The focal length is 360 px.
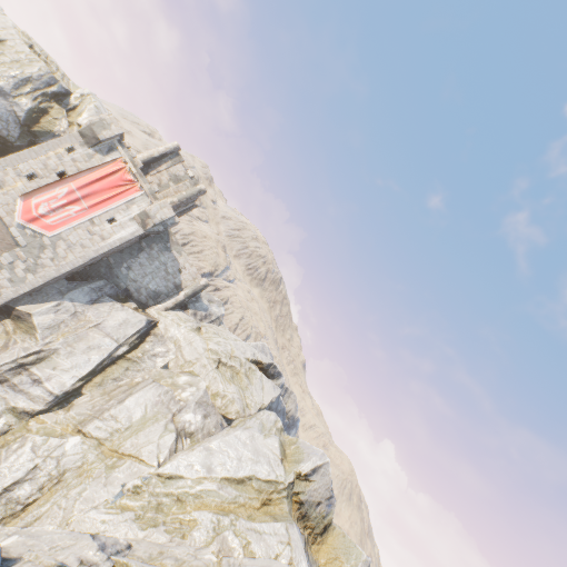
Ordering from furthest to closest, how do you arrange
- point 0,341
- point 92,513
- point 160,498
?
point 0,341, point 160,498, point 92,513

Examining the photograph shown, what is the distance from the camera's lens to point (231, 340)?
3404cm

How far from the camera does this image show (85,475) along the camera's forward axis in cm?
1931

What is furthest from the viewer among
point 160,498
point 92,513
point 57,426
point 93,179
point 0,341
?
point 93,179

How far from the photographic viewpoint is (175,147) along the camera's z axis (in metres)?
36.5

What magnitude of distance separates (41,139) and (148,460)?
1030 inches

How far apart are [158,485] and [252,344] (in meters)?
20.5

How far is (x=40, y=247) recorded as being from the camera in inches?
1088

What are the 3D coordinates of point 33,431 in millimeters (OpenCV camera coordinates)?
(-15258, 9133, 22289)

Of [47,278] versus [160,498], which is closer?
[160,498]

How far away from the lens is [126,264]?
107 feet

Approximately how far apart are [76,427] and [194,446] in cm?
731

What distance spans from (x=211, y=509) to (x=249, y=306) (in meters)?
60.9

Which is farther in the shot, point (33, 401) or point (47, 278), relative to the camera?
point (47, 278)

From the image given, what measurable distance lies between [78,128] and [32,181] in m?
7.34

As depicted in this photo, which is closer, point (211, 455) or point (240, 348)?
point (211, 455)

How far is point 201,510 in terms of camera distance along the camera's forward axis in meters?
18.6

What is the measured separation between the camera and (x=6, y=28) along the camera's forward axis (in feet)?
103

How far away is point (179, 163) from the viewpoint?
37013 millimetres

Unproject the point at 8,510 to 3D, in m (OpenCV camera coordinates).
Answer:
(-13.21, 10.96, 17.45)

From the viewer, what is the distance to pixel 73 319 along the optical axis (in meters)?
28.4

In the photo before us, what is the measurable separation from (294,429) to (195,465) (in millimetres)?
25374

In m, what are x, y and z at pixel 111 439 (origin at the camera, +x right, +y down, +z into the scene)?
(-10.21, 9.34, 21.42)
